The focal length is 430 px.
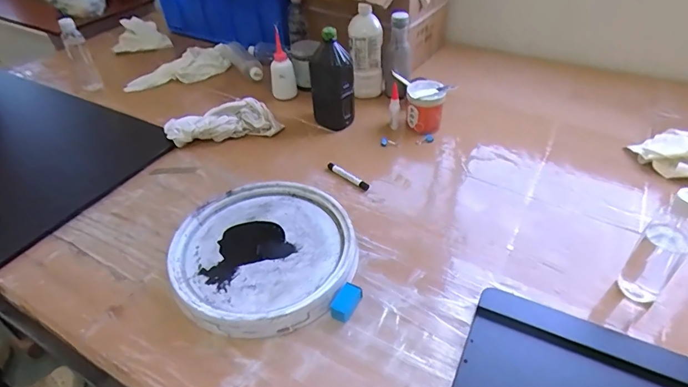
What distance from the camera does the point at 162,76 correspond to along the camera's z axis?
1.209 meters

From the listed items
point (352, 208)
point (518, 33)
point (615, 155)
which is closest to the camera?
point (352, 208)

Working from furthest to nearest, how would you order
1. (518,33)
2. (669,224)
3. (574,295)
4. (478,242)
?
(518,33) → (478,242) → (574,295) → (669,224)

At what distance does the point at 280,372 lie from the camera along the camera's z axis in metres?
0.573

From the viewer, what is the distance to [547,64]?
4.720 ft

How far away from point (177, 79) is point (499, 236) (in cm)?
94.9

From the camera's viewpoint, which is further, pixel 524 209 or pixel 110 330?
pixel 524 209

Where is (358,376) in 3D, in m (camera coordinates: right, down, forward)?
(0.019, 0.242, 0.570)

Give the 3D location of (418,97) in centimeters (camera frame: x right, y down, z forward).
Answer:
(16.2, -20.9, 93.6)

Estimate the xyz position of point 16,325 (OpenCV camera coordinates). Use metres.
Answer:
(-1.021, 0.411, 1.346)

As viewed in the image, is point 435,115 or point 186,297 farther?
point 435,115

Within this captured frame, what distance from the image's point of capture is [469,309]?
0.637 metres

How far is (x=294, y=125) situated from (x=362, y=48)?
0.245 metres

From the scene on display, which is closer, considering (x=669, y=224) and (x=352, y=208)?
(x=669, y=224)

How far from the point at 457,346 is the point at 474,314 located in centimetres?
6.0

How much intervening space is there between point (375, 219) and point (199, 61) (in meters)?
0.786

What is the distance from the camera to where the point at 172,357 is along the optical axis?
2.005ft

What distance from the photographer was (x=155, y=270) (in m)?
0.709

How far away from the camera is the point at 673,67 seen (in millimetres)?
1355

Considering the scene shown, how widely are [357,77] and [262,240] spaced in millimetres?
520

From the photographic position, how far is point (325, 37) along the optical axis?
878 mm

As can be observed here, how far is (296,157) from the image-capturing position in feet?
3.248

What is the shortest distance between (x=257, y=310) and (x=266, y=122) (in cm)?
50.1
